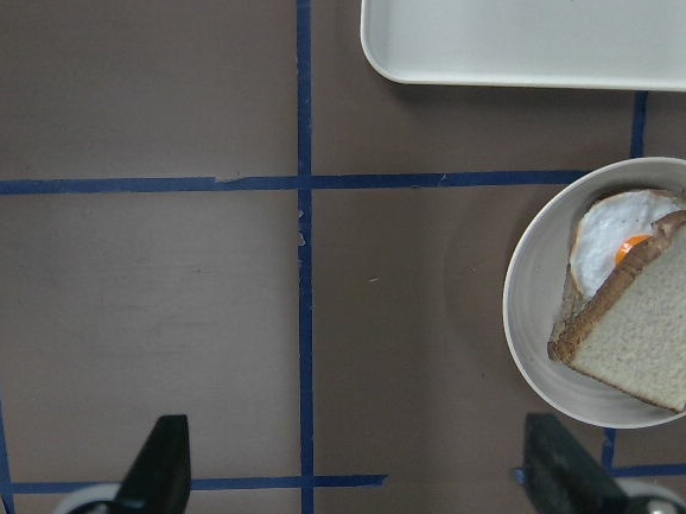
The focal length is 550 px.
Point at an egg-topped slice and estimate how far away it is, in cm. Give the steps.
Position in the image: (616, 223)
Edge pixels: (571, 271), (656, 190)
Size in the image = sqrt((656 - 571)^2 + (271 - 190)^2) = 117 px
True size ≈ 8.0 cm
Depth = focal length * true size / size in the image = 550 * 8.0 / 117 = 37.6 cm
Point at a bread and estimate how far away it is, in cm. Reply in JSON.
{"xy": [623, 341], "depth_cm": 37.7}
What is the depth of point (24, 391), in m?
0.422
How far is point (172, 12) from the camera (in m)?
0.375
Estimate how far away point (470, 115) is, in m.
0.390
